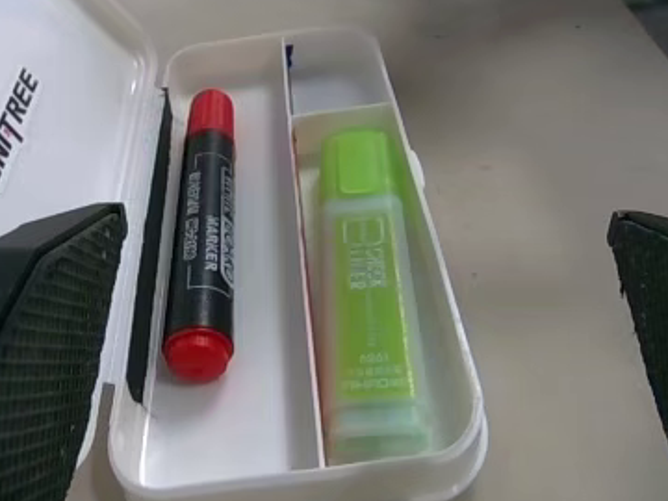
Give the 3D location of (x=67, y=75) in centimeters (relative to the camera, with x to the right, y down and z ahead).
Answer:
(-9.0, -5.9, 24.2)

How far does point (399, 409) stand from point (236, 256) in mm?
83

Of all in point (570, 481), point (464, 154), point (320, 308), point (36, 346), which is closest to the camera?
point (36, 346)

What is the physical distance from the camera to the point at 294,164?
0.24 m

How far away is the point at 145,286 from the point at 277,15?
18.2cm

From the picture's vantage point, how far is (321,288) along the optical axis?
210 mm

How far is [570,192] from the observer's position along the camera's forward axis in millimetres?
243

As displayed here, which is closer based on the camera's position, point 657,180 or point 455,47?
point 657,180

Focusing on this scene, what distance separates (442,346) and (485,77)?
141 millimetres

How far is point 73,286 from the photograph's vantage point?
0.08 meters

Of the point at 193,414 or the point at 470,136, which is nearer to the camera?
the point at 193,414

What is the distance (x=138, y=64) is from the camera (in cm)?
28.5

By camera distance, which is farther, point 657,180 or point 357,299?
point 657,180

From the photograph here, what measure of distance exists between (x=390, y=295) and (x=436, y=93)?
120 mm

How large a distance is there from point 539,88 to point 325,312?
0.14 metres

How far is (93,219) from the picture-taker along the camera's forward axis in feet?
0.31

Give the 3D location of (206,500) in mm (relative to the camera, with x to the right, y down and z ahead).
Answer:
(-28, 54, 163)

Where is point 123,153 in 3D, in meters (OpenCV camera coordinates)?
(-0.072, -0.033, 0.246)

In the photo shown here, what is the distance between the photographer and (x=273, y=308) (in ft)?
0.71

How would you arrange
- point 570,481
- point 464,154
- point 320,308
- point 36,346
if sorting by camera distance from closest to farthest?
1. point 36,346
2. point 570,481
3. point 320,308
4. point 464,154

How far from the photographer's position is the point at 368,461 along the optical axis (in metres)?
0.17

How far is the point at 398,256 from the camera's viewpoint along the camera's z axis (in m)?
0.21
